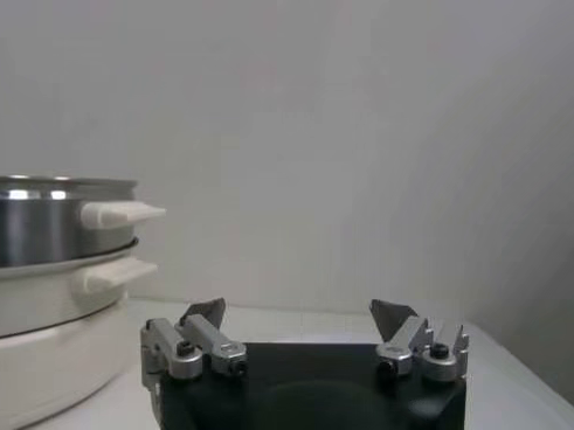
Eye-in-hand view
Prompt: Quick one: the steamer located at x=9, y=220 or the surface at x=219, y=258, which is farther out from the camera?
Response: surface at x=219, y=258

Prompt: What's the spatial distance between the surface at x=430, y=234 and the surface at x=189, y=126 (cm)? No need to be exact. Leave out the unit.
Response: 47

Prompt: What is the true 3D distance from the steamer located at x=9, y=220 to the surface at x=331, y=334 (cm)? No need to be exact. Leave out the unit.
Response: 43

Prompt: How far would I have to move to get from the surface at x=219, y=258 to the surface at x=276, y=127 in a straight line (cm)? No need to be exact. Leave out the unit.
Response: 26

